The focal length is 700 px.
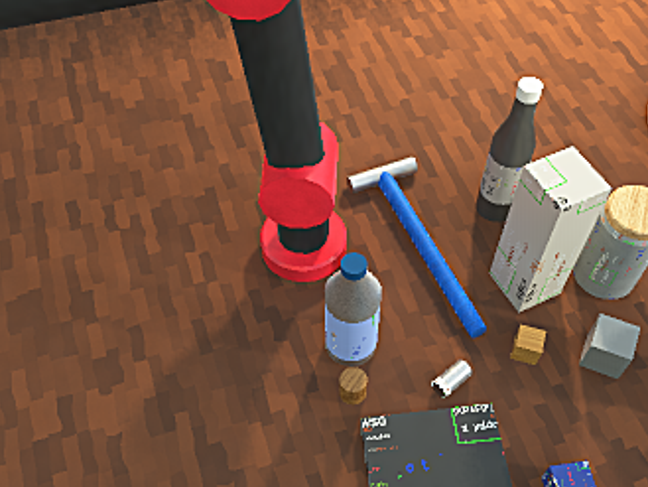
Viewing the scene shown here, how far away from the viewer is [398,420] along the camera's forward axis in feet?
2.790

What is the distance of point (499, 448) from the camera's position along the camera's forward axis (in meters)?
0.825

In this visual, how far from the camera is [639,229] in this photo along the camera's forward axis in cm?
86.8

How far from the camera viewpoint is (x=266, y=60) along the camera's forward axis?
2.433ft

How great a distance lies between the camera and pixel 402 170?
1.108 metres

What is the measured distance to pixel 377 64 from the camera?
1.294 m

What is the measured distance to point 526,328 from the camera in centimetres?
91.3

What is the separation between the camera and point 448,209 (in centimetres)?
108.5
